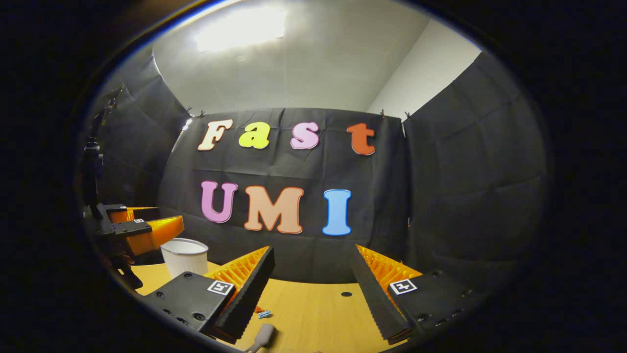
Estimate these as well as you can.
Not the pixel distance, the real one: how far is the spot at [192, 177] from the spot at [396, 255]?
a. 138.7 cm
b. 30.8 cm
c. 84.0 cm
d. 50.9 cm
a. 138.7 cm
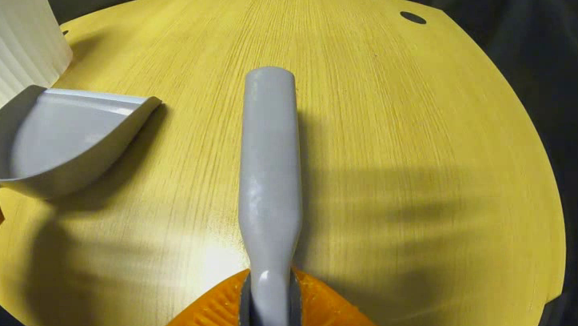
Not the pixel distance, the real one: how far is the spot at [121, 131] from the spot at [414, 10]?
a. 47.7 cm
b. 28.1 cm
a. 47.7 cm
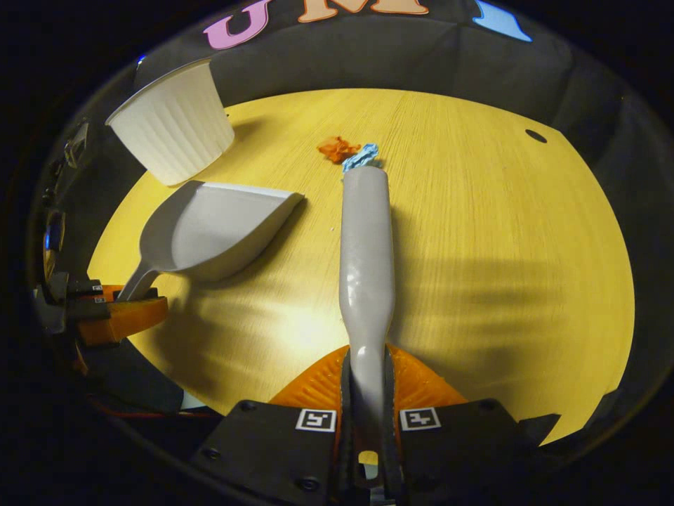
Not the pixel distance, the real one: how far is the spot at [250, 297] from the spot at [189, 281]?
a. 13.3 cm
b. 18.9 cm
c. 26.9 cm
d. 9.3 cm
d. 9.3 cm
